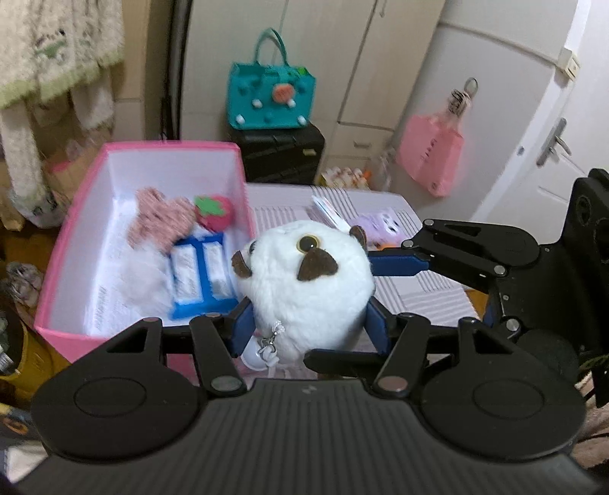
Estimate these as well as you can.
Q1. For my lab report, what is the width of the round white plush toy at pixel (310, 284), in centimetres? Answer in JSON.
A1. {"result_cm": 6.6}

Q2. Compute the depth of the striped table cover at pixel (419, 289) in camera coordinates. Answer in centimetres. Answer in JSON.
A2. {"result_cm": 43.4}

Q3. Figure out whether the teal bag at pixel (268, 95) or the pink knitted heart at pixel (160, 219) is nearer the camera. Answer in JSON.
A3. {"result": "pink knitted heart"}

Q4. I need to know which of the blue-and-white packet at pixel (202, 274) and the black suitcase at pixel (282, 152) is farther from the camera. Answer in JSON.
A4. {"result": "black suitcase"}

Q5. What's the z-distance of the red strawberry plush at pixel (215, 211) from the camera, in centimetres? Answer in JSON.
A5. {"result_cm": 39.0}

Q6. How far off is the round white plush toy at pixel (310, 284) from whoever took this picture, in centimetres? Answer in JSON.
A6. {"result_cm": 13.4}

